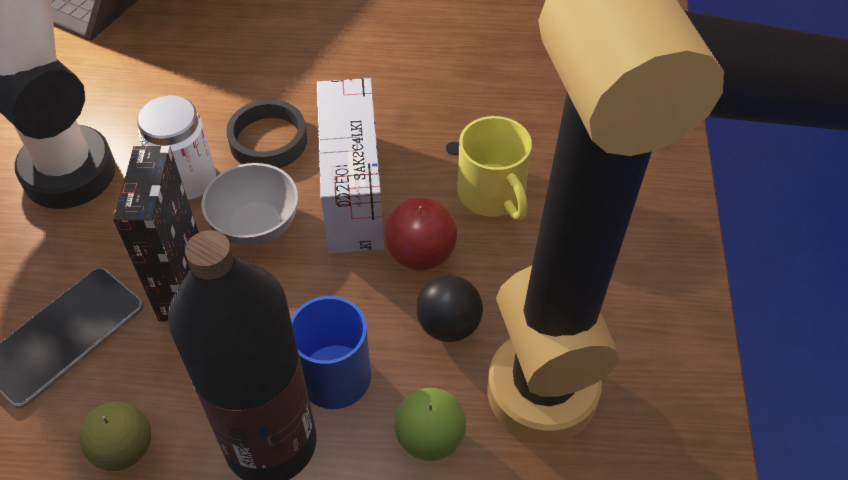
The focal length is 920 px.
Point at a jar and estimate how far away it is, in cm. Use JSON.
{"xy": [183, 139], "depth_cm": 97.4}
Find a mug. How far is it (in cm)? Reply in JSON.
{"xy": [497, 151], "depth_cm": 105.6}
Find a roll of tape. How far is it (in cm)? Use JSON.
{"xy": [261, 113], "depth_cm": 111.6}
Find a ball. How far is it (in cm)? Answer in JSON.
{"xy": [449, 308], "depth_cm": 88.9}
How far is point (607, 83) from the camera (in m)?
0.507
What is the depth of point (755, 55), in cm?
56.2
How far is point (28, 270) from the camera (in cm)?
99.2
